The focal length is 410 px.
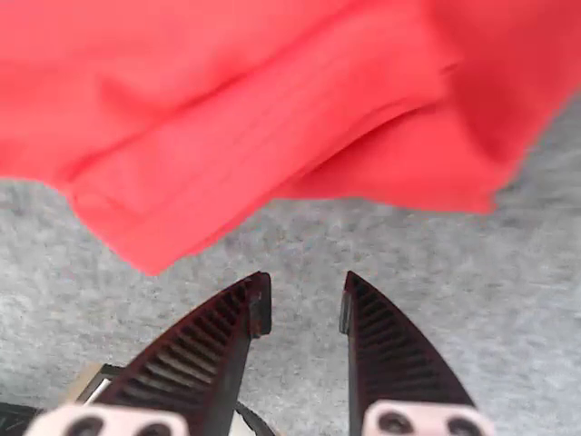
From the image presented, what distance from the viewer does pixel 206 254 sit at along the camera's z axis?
16.5 cm

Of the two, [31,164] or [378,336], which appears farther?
[31,164]

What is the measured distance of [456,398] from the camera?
8.1 centimetres

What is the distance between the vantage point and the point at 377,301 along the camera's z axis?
0.117 m

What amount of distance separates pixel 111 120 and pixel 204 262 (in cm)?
6.3

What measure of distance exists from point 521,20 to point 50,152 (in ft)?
0.509

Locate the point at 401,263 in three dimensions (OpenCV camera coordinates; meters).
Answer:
(0.040, 0.018, 0.159)

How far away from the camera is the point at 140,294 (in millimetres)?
180

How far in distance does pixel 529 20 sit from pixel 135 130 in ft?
0.399

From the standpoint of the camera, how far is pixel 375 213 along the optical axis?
0.148 metres

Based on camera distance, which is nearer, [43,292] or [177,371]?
[177,371]

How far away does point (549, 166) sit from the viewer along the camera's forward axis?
0.134 m

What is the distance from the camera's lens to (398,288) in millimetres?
165

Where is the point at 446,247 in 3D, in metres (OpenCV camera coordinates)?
(0.055, 0.011, 0.153)

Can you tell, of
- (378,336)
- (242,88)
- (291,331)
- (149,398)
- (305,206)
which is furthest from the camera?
(291,331)

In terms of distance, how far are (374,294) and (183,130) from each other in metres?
0.078

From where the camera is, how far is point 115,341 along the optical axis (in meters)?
0.198

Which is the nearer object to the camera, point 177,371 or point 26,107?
point 177,371

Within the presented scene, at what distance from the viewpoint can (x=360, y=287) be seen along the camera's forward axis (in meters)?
0.125

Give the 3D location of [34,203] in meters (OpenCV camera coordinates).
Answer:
(-0.102, -0.006, 0.159)

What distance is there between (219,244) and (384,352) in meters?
0.087

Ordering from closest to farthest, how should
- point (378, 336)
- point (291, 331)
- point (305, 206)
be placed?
point (378, 336)
point (305, 206)
point (291, 331)
